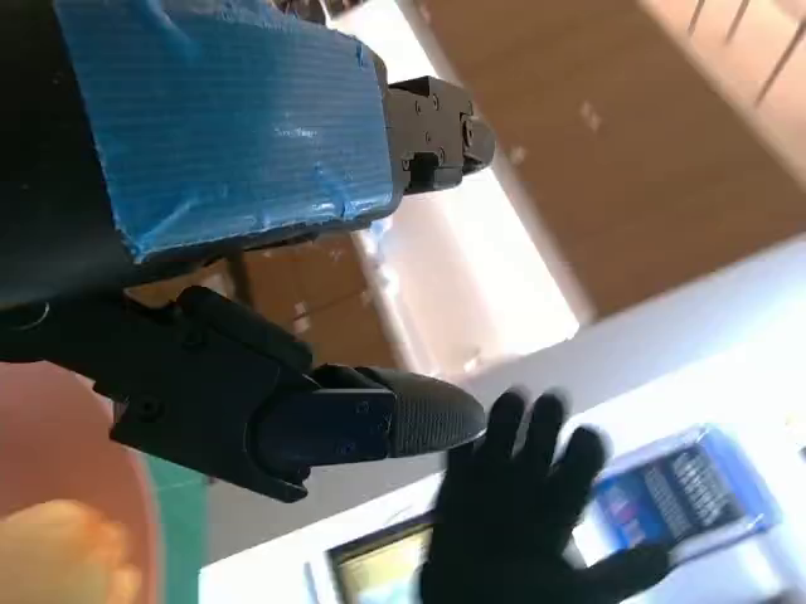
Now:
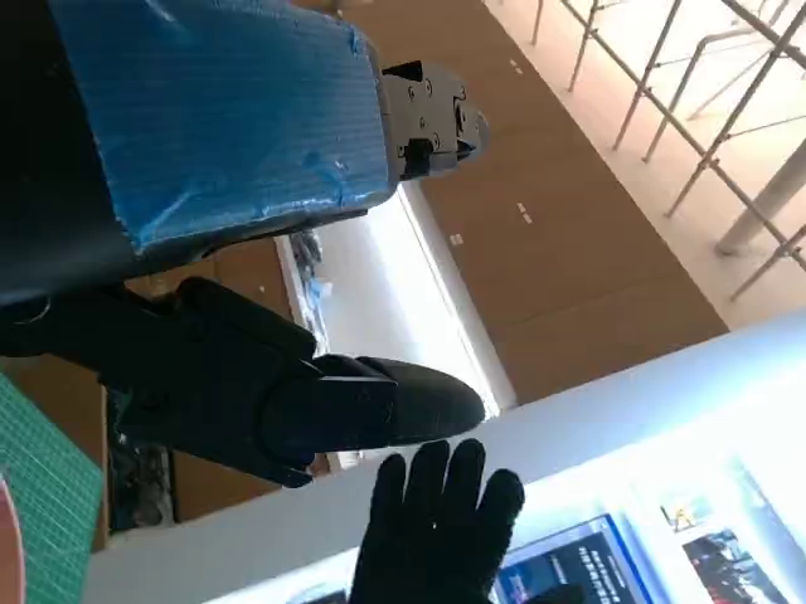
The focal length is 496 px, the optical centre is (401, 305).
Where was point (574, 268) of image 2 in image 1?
[650, 172]
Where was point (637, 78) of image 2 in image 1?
out of view
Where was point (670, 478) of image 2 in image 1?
[774, 385]
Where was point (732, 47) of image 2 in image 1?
out of view
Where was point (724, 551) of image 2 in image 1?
out of view
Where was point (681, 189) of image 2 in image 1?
[775, 66]
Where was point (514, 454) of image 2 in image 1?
[600, 371]
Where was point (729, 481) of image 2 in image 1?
out of view
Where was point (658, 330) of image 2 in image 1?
[750, 230]
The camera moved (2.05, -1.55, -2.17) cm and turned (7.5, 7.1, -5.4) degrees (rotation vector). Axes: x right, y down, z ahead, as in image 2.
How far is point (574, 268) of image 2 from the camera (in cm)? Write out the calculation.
Match in image 1: (650, 172)
Lens distortion: small
Corrected for the turn = (650, 172) rotated by (-7.5, -7.1, 5.4) degrees = (580, 264)
Disparity in x = 580 − 574 = 6 px, too small to triangulate
Depth ≈ 192.3 cm
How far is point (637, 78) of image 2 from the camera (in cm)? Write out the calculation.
Match in image 1: out of view, so can't triangulate
Depth ≈ 261.6 cm
